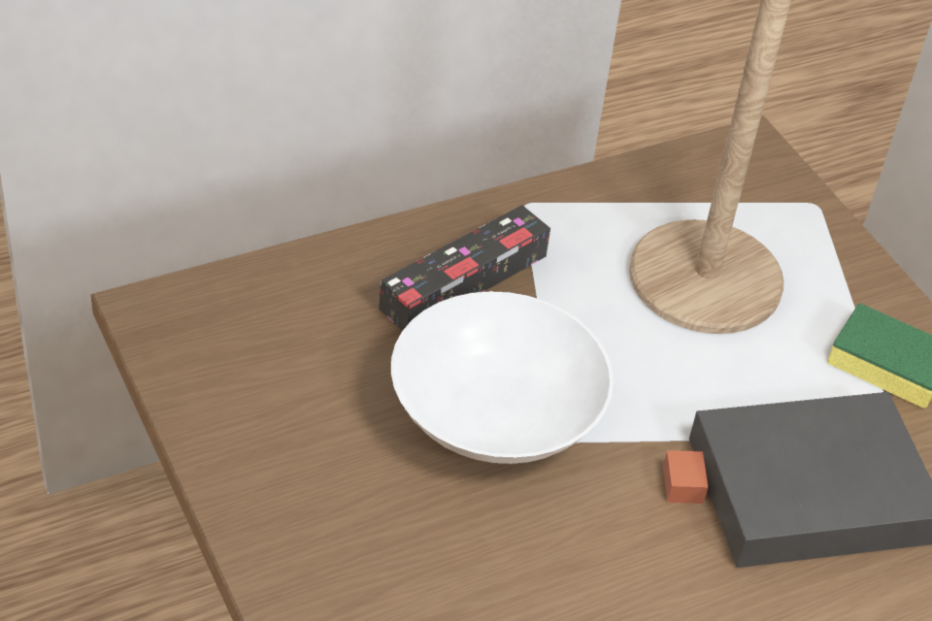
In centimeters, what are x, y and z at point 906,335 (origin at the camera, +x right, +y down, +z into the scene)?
(39.7, 2.2, 154.9)

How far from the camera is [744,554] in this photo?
137.6cm

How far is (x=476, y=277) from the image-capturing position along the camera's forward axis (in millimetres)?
1562

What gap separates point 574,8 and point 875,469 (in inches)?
31.21

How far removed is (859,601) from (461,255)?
46.5 centimetres

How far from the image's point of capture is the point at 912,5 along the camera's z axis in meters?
3.111

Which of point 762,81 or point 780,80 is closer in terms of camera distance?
point 762,81

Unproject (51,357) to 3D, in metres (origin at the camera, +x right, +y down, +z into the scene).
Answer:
(-0.487, 0.055, 2.023)

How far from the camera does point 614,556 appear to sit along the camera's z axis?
54.65 inches

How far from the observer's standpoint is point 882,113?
9.456ft

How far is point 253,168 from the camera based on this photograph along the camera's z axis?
1.960m

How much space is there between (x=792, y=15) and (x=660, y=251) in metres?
1.563

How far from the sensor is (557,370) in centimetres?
150.5

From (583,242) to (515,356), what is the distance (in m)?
0.179

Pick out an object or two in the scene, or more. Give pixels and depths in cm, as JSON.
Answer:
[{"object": "block", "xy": [684, 476], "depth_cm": 142.4}]

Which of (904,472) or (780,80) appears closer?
(904,472)

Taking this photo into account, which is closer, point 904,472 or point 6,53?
point 904,472

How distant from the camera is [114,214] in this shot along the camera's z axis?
1913 millimetres
